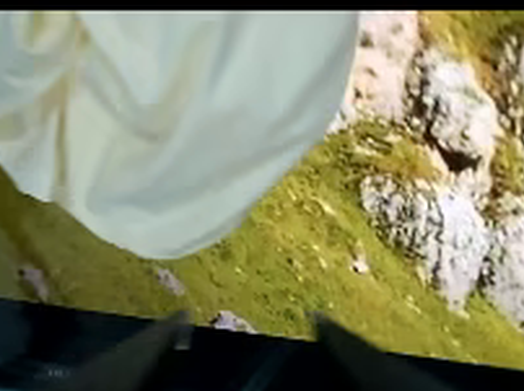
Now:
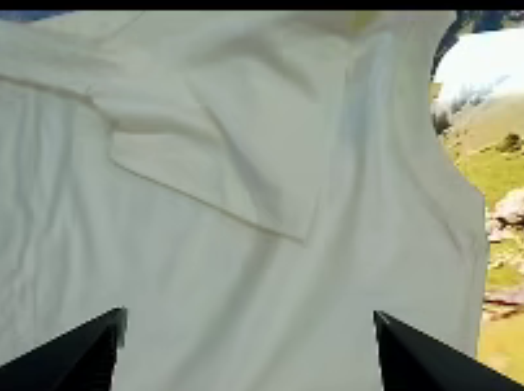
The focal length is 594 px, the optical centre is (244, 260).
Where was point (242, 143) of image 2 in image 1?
out of view
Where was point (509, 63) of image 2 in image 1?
out of view
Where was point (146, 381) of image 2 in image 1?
[138, 234]
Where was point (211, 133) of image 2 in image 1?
out of view
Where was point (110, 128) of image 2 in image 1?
out of view
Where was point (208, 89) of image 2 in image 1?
out of view
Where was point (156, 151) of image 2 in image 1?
out of view
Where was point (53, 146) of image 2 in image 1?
out of view
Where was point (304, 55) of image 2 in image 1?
out of view
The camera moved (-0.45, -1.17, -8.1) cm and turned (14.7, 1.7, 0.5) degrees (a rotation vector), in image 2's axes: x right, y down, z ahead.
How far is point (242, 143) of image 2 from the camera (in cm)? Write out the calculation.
Match in image 1: out of view, so can't triangulate
Depth by eye: about 45.0 cm
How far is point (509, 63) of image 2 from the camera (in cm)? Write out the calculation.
Match in image 1: out of view, so can't triangulate
Depth by eye: about 37.9 cm
